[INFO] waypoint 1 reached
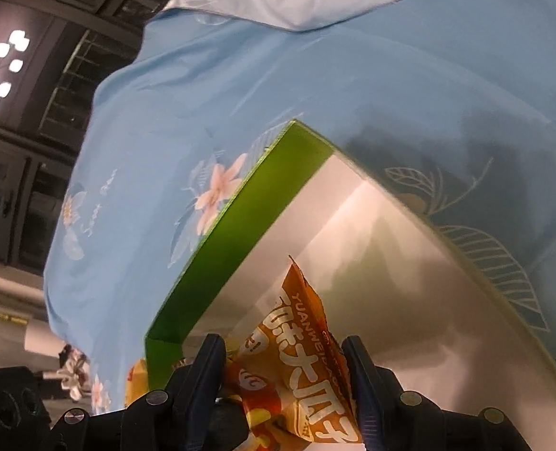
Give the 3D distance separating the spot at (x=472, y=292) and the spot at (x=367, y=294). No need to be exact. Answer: ~6 cm
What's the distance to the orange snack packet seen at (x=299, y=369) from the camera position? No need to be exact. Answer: ~10 cm
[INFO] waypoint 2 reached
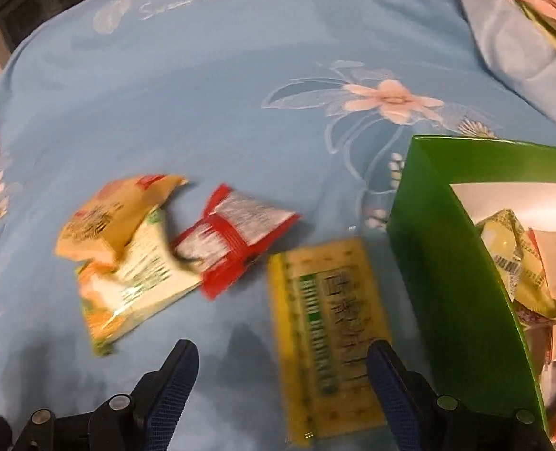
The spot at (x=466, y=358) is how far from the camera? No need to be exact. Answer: ~9 cm
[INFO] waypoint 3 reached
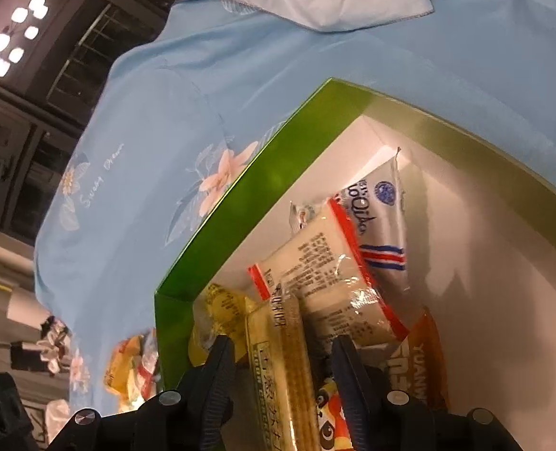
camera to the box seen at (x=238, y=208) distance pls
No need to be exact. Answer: ~19 cm
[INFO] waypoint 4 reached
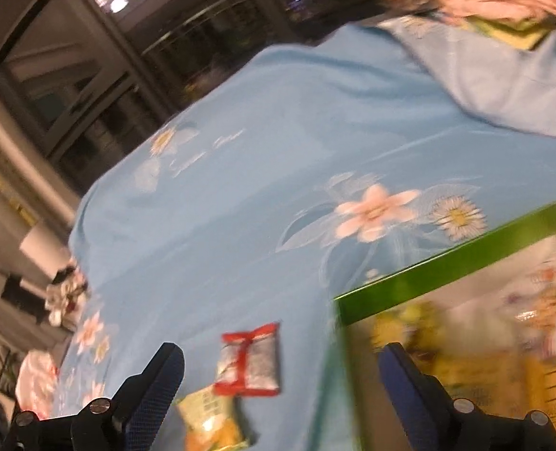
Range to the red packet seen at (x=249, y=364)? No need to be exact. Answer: ~26 cm
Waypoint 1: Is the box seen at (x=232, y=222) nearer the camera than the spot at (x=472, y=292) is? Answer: no
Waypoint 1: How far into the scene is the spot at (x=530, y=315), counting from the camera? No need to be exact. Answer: ~9 cm
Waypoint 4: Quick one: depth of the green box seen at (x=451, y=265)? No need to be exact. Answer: ~19 cm
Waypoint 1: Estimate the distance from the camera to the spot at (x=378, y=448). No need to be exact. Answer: ~6 cm
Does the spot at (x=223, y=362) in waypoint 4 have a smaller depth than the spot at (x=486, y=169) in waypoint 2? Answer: no
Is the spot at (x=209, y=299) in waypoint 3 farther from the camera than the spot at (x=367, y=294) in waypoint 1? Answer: yes
